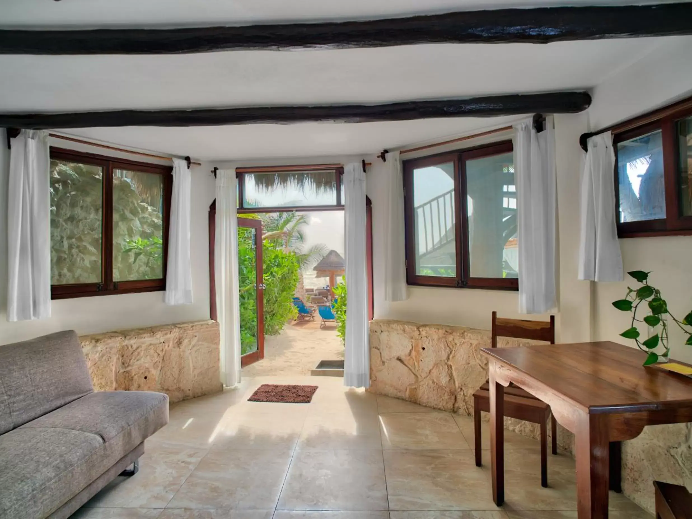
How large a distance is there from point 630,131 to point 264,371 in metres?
4.34

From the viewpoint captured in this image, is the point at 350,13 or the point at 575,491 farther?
the point at 575,491

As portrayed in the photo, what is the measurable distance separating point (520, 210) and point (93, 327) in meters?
3.79

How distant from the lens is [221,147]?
3.65 meters

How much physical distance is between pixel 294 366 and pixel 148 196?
9.14 feet

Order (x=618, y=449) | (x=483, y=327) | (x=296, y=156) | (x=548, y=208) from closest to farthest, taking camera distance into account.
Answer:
1. (x=618, y=449)
2. (x=548, y=208)
3. (x=483, y=327)
4. (x=296, y=156)

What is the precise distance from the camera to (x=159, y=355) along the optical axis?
357 cm

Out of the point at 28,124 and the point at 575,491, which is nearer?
the point at 575,491

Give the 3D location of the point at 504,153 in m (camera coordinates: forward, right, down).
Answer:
(3.21, 1.36, -0.91)

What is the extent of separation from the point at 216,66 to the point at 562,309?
2.75 meters

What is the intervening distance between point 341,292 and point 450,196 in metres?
2.48

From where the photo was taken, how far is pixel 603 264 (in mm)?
2296

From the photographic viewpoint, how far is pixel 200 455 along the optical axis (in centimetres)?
264

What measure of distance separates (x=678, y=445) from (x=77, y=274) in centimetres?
442

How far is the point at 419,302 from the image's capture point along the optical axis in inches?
149

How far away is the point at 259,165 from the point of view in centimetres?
411

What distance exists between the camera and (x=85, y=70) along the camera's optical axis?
7.14 ft

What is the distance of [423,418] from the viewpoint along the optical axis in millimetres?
3242

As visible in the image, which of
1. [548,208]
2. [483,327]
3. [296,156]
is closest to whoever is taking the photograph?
[548,208]

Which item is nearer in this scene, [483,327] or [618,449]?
[618,449]

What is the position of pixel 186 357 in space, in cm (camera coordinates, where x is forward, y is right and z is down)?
(377, -159, 97)

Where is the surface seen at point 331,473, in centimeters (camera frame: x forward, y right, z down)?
(239, -9, 136)

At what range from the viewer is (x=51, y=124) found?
110 inches
